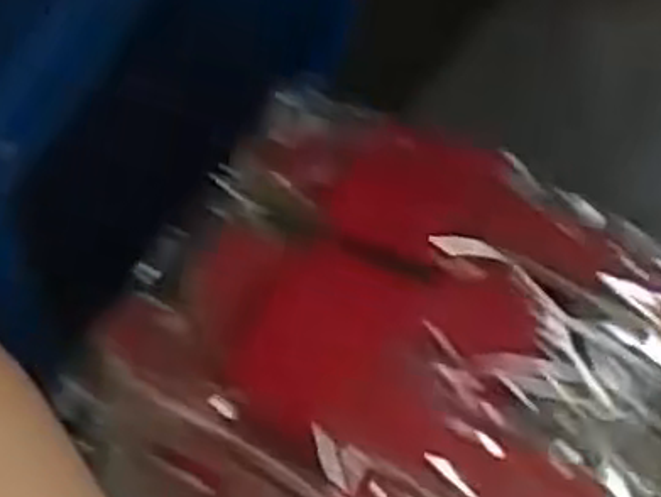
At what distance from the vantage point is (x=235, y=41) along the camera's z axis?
4.266ft

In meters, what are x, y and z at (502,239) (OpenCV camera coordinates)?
(0.087, -0.005, 0.593)

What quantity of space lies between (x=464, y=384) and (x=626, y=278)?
0.323 feet

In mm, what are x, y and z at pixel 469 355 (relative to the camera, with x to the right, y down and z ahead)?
(66, 51, 559)

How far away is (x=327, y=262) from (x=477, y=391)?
95 millimetres

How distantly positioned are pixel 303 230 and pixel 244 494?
0.440 feet

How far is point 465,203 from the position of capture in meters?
0.601

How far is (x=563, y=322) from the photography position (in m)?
0.559

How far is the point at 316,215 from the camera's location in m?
0.592

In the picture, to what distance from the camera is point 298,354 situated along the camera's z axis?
21.83 inches

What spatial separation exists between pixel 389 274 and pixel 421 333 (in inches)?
1.30

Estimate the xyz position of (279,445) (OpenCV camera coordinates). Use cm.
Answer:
(-2.3, 9.1, 54.4)

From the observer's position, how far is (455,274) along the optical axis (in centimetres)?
58.9

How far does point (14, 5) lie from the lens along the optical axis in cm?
122.5

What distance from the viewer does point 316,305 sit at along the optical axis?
562 mm

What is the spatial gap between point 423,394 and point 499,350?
0.043m

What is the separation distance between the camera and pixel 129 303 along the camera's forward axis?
57.2cm
